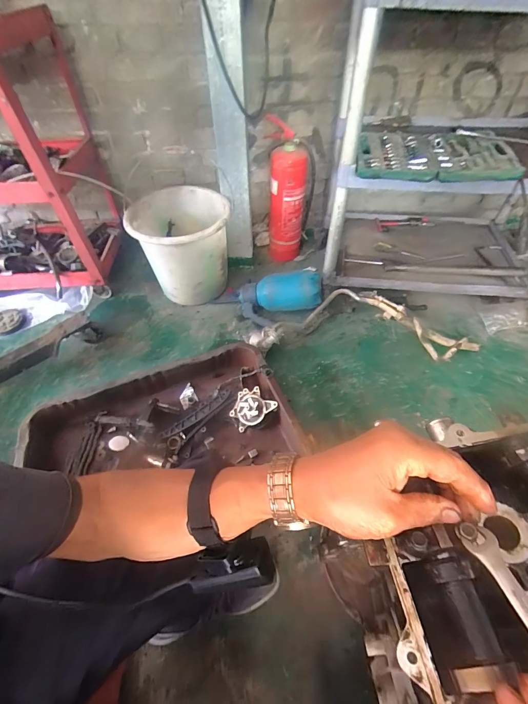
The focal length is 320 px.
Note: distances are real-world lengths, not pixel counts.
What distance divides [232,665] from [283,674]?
95mm

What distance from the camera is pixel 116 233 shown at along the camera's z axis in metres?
1.013

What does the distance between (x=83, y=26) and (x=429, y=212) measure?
997 millimetres

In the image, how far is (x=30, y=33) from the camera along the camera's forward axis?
77.9cm

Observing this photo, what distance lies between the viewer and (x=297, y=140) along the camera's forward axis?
1.083 meters

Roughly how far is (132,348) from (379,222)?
854mm

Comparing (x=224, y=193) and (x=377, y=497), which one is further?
(x=224, y=193)

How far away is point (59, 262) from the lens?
109.8 centimetres

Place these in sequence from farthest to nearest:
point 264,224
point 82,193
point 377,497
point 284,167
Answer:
point 264,224 → point 284,167 → point 82,193 → point 377,497

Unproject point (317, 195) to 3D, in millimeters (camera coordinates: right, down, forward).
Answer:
(205, -600, 1227)

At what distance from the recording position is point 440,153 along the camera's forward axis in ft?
2.584

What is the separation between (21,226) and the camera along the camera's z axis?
1.164 meters

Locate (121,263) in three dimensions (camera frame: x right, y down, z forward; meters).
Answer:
(-0.487, -0.304, 1.095)

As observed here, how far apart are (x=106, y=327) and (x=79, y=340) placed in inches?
4.89

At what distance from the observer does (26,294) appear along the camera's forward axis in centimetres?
108.7

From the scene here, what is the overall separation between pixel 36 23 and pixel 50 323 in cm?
78.0

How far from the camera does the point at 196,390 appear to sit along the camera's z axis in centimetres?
92.9

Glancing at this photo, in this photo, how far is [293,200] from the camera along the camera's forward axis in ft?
4.101

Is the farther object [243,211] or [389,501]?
[243,211]

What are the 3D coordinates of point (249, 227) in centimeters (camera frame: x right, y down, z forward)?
(-5.2, -44.4, 114.0)

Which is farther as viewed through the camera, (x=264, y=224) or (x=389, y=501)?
(x=264, y=224)

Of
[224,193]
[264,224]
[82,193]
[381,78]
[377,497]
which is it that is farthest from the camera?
[264,224]

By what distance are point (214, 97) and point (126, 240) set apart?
47.9 centimetres
